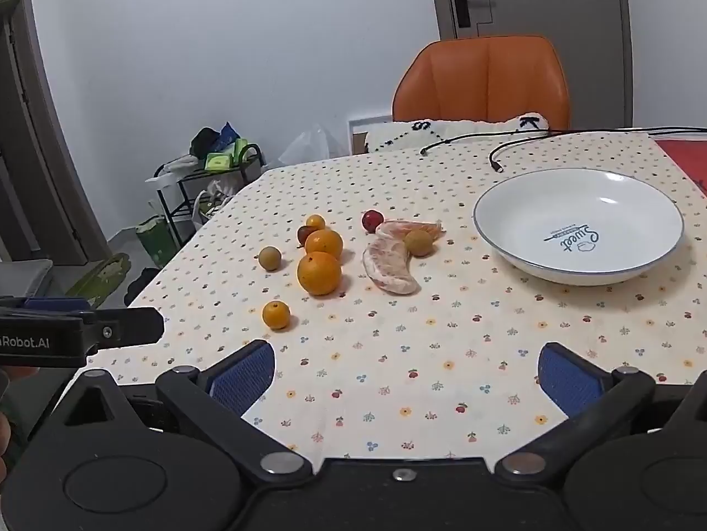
> What's the distance to the peeled pomelo segment @ x=385, y=258 from the camera position?
39.5 cm
> need width of the small orange @ x=317, y=268
4.2 cm
> Quick one: depth of the tan round fruit @ x=268, y=258?
43.5 cm
> If I drew a straight line from the white plate @ x=569, y=226 to the tan round fruit @ x=268, y=258, how long would it be?
32.4 cm
> What depth does the camera see the white plate @ x=569, y=226 at?
40.9 cm
